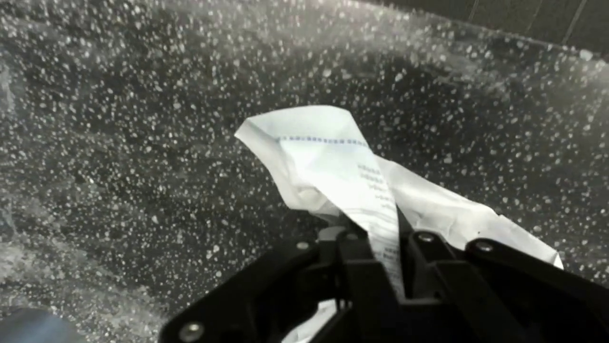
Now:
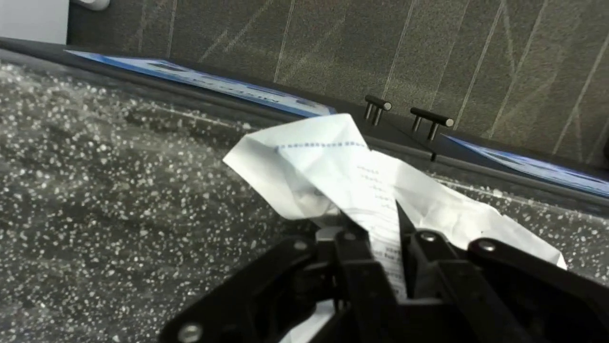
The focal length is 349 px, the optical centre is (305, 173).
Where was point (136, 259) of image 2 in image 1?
[170, 136]
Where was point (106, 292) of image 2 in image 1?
[144, 171]
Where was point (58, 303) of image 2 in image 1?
[104, 180]
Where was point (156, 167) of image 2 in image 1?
[187, 33]
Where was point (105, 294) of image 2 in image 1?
[143, 173]
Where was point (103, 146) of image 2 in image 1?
[137, 11]
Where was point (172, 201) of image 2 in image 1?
[203, 72]
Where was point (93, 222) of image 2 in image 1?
[131, 95]
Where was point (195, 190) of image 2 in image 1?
[226, 58]
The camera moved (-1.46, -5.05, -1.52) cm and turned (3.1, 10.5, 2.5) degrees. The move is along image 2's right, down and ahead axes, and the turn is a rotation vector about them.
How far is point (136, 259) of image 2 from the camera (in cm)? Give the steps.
In image 1: (170, 136)
Lens distortion: small
Corrected for the turn = (170, 136) rotated by (-3.1, -10.5, -2.5) degrees = (89, 160)
Parallax in y = 160 − 259 = -99 px
Pixels from centre = 160 − 173 = -13 px
Depth = (focal length × move down − pixels from centre × move ahead) / parallax = (349 × (-5.05) − (-13) × (-1.52)) / (-99) = (-1762.45 − 19.76) / (-99) = -1782.21 / (-99) = 18.0 cm
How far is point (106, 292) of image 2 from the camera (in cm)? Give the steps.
In image 1: (144, 171)
Lens distortion: small
Corrected for the turn = (144, 171) rotated by (-3.1, -10.5, -2.5) degrees = (58, 200)
Parallax in y = 200 − 292 = -92 px
Pixels from centre = 200 − 173 = 27 px
Depth = (focal length × move down − pixels from centre × move ahead) / parallax = (349 × (-5.05) − 27 × (-1.52)) / (-92) = (-1762.45 − (-41.04)) / (-92) = -1721.41 / (-92) = 18.7 cm
